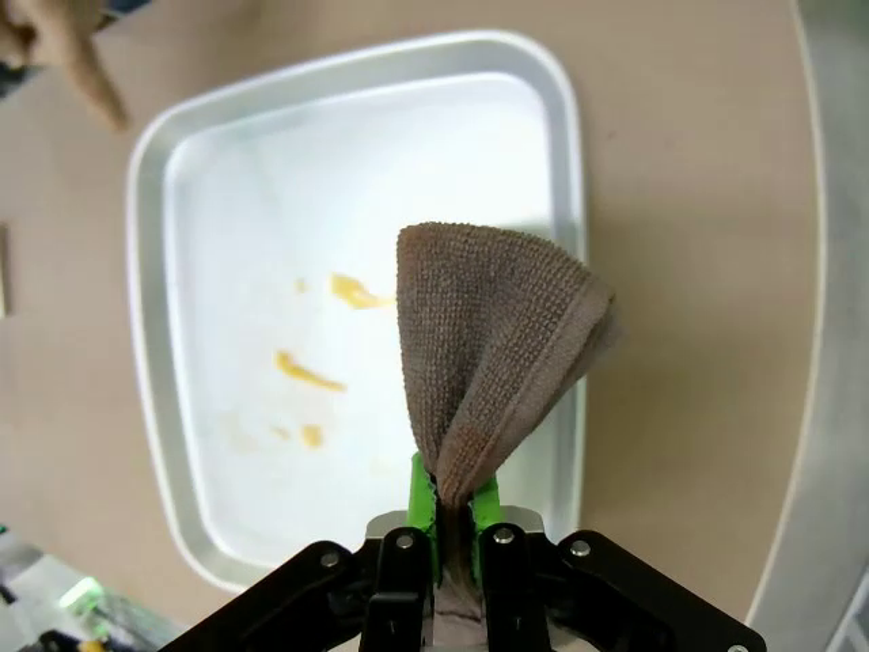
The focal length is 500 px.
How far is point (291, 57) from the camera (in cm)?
26.9
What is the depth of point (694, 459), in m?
0.23
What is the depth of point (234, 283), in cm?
30.1
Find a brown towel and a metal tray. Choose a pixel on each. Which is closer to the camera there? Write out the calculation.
Brown towel: at (505, 319), depth: about 12.2 cm
Metal tray: at (279, 182), depth: about 28.5 cm
Comparison: 12.2 < 28.5
Closer to the camera: brown towel
